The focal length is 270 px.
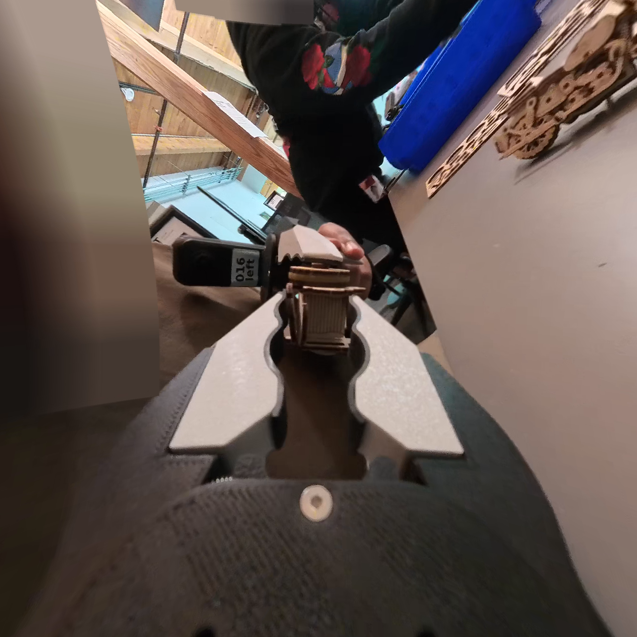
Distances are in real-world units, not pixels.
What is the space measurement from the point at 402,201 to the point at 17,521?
63.7 centimetres

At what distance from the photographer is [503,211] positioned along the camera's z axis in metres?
0.231

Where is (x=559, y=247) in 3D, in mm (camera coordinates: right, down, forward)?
(144, -42, 160)

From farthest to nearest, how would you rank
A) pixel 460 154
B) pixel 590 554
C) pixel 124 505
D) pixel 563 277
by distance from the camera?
pixel 460 154 → pixel 563 277 → pixel 590 554 → pixel 124 505

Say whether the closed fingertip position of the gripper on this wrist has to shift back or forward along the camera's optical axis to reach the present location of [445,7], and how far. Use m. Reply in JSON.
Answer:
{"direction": "forward", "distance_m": 0.335}

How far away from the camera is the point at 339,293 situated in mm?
136

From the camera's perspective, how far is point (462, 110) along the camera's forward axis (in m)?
0.507

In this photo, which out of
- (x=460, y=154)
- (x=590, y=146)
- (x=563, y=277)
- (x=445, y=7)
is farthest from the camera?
(x=445, y=7)

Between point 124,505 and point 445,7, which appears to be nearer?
point 124,505

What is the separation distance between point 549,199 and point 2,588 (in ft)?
1.163

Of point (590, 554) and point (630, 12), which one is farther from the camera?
point (630, 12)

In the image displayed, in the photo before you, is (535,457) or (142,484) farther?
(535,457)

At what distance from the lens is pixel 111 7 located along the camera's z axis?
5.938 feet

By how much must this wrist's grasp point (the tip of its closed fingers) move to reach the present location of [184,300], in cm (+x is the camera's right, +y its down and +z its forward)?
(-12.8, -0.3, 10.3)

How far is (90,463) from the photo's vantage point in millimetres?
141

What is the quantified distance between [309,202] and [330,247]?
2.696 feet

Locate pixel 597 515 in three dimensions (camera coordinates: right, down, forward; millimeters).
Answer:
(90, 64, 86)

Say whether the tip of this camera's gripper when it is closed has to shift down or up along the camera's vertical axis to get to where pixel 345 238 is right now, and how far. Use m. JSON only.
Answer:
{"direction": "up", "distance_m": 0.048}

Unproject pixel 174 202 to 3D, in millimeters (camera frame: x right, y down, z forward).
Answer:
(-2278, -1823, 4213)

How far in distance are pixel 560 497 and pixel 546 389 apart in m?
0.043

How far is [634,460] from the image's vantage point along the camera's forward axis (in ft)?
0.284

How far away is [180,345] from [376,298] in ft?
0.666

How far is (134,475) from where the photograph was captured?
5.8 centimetres

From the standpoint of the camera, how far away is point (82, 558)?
0.151ft

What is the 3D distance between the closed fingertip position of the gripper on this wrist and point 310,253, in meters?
0.023

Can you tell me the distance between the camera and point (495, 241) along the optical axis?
0.706 ft

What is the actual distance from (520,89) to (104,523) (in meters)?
0.540
